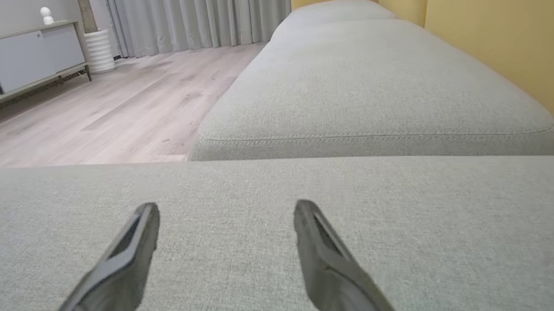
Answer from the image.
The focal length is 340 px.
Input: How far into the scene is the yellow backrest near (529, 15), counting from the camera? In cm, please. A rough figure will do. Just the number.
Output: 67
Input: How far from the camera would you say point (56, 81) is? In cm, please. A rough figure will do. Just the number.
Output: 278
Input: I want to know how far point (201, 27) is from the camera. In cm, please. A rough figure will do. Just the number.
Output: 352
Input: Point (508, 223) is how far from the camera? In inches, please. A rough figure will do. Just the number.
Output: 10
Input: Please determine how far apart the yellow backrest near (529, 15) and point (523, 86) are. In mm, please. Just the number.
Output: 126
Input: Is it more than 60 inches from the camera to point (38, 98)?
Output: yes
